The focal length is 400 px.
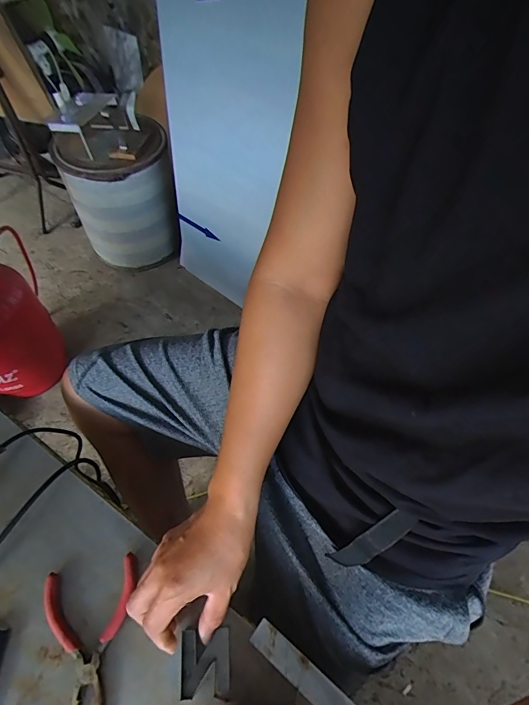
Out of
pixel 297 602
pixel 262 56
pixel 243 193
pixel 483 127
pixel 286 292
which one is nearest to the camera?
pixel 483 127

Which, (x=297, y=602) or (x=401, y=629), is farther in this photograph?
(x=297, y=602)

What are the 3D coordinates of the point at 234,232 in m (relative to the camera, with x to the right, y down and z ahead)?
(-0.118, -0.479, 1.584)

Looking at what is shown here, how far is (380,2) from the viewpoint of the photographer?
0.658 feet

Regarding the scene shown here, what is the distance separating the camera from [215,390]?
0.540 m

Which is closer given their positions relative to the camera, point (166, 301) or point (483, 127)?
point (483, 127)

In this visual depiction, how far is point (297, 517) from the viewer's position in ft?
1.570

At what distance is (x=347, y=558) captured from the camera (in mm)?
410

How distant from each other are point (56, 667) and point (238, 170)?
57.66 inches

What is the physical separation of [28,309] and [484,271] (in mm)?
1299

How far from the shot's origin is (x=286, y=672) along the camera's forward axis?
1.301 feet

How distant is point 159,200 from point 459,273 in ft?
5.044

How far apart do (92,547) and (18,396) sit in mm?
1079

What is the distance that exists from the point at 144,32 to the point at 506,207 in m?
2.645

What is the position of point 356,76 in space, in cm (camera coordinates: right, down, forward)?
(5.2, -15.7, 22.6)

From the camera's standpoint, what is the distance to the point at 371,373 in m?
0.326

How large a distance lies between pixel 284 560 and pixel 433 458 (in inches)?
10.86

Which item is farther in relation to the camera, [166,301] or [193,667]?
[166,301]

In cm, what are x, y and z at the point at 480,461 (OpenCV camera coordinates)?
(13.9, 7.0, 25.6)

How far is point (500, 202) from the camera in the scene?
0.194m

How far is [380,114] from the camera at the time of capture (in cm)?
22.6

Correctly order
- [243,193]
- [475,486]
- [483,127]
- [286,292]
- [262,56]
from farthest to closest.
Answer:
[243,193]
[262,56]
[286,292]
[475,486]
[483,127]

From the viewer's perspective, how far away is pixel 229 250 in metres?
1.623
